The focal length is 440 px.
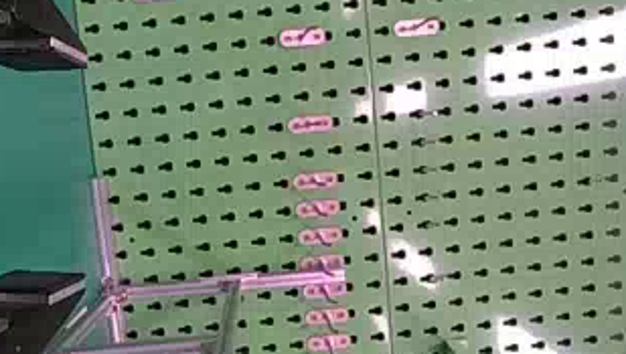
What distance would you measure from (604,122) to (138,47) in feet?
2.744

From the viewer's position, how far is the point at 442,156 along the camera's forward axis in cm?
80.2

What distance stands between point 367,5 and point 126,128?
1.542 ft

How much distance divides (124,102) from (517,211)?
728 mm

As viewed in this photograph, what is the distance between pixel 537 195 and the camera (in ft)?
2.718

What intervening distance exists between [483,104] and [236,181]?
458 millimetres

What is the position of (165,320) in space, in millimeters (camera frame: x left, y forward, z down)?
(269, 776, 262)

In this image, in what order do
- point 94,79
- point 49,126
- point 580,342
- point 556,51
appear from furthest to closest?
point 580,342, point 556,51, point 94,79, point 49,126

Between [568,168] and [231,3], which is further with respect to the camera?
[568,168]

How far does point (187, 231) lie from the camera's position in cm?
76.3

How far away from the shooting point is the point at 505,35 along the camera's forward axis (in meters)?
0.792

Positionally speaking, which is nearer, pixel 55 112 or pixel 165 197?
pixel 55 112

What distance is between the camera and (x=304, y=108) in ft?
2.512

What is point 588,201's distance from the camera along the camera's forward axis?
840mm

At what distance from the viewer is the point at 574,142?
2.711 ft

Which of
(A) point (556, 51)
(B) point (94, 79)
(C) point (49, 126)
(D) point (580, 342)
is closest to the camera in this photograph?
(C) point (49, 126)

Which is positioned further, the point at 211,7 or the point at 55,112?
the point at 211,7

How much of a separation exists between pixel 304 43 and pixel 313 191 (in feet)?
0.847

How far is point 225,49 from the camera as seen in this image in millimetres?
740

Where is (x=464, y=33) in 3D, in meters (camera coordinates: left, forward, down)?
(-0.263, 0.784, -0.251)

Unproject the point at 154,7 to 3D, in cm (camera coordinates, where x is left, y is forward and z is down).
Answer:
(27.1, 72.0, -29.2)

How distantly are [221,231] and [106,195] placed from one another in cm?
21.2

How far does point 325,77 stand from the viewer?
2.508ft
